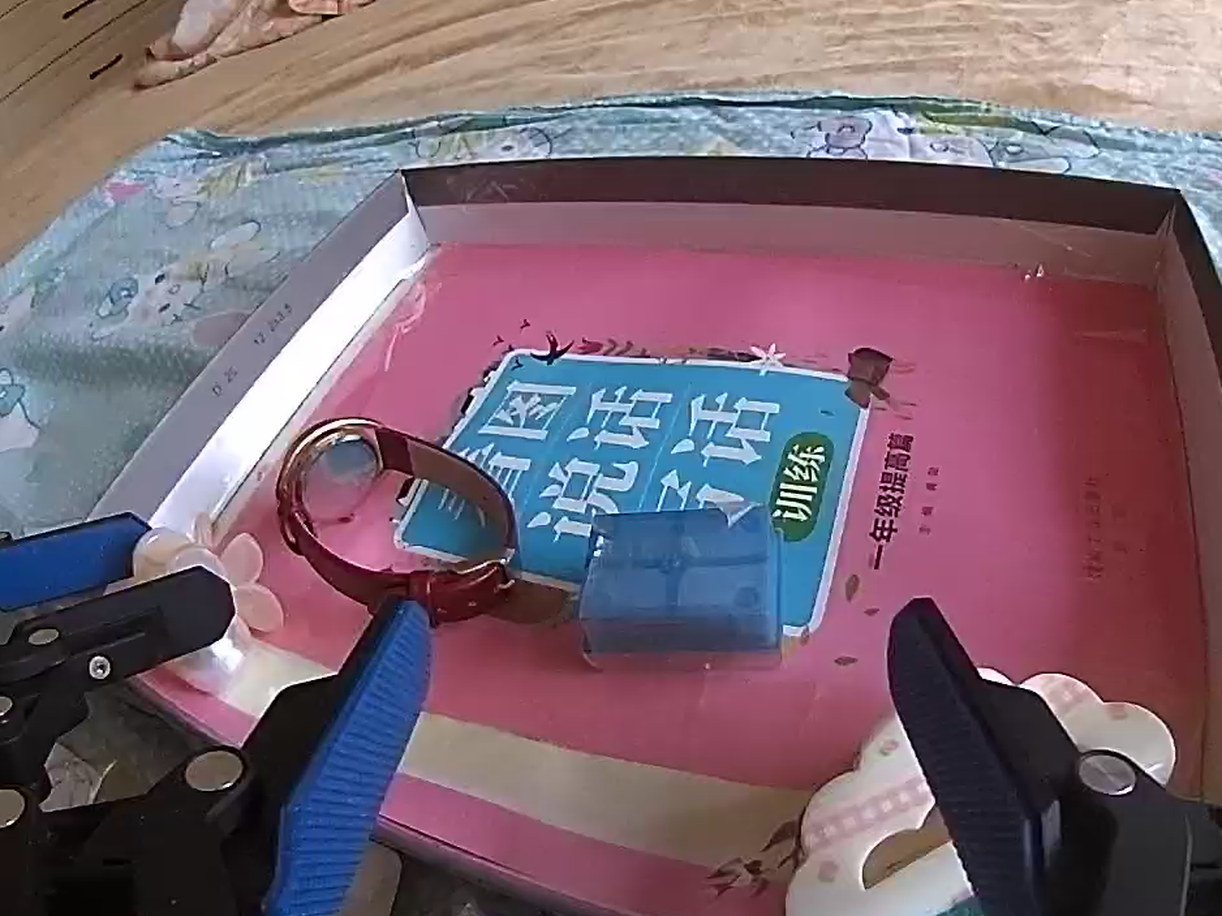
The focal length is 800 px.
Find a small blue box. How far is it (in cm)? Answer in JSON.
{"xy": [676, 585], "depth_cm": 16.3}
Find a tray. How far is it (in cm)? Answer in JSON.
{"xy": [1008, 373], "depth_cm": 21.9}
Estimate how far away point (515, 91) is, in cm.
45.2
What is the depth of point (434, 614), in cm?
18.4
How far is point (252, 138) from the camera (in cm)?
49.6
